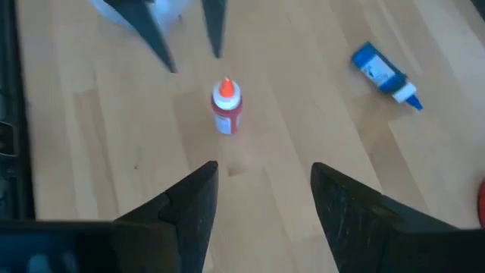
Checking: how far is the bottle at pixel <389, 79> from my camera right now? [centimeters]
It's about 33.2 cm away.
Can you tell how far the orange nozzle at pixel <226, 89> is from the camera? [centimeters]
It's about 24.3 cm away.
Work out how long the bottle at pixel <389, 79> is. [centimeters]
I'd guess 11.8 cm.
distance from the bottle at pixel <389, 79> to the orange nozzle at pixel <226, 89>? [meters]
It comes to 0.237 m.
